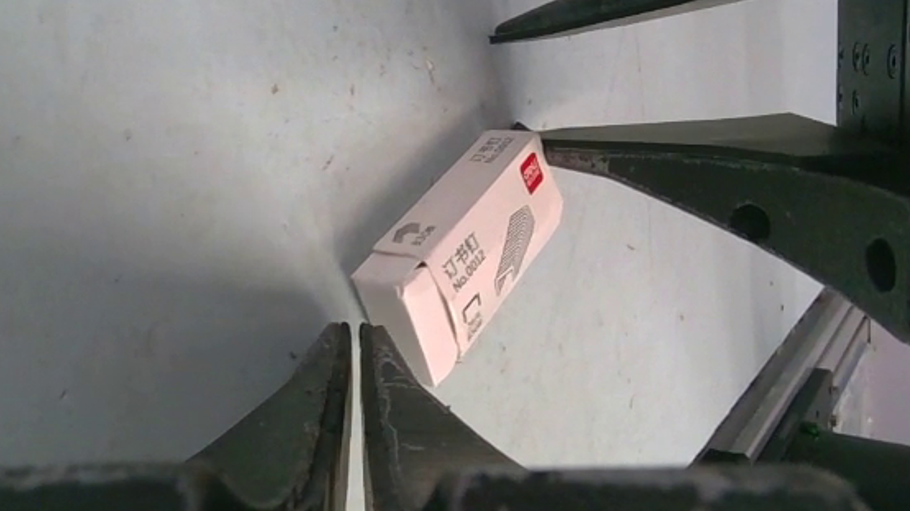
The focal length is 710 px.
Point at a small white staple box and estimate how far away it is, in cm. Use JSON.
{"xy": [436, 278], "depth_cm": 15.0}
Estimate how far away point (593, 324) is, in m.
0.244
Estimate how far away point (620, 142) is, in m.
0.159
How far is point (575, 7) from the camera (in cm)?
15.9
